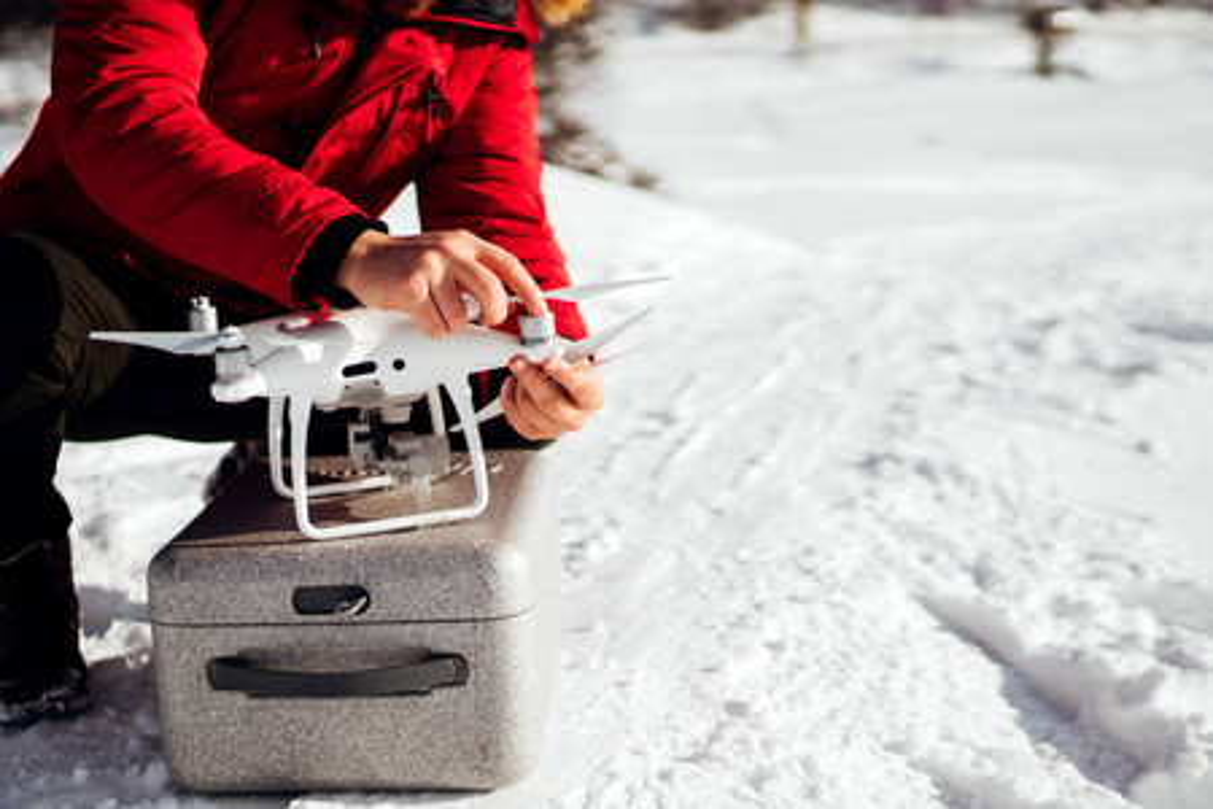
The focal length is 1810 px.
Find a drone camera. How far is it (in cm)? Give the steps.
Position in the image: (397, 448)
Edge pixels: (349, 435), (448, 462)
Size in pixels = √((448 − 349)² + (462 − 435)²) = 103 px
Actual size ≈ 8.4 cm
Depth = focal length × actual size ÷ size in pixels = 1810 × 8.4 ÷ 103 = 147.6 cm
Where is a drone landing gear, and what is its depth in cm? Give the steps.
Position in the image: (378, 459)
Edge pixels: (270, 467), (483, 459)
Size in pixels = √((483 − 270)² + (467 − 459)²) = 213 px
Actual size ≈ 17.3 cm
Depth = focal length × actual size ÷ size in pixels = 1810 × 17.3 ÷ 213 = 147.0 cm
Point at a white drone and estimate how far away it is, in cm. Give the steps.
Position in the image: (367, 386)
Edge pixels: (92, 338), (648, 311)
Size in pixels = √((648 − 92)² + (338 − 311)²) = 557 px
Actual size ≈ 42.3 cm
Depth = focal length × actual size ÷ size in pixels = 1810 × 42.3 ÷ 557 = 137.5 cm
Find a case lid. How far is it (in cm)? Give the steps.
Position in the image: (365, 570)
Edge pixels: (149, 575), (553, 532)
Size in pixels = √((553 − 149)² + (575 − 532)²) = 406 px
Actual size ≈ 30.5 cm
Depth = focal length × actual size ÷ size in pixels = 1810 × 30.5 ÷ 406 = 136.0 cm
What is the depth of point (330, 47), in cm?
151.2
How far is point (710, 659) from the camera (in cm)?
164.8
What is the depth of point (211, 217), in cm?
135.1
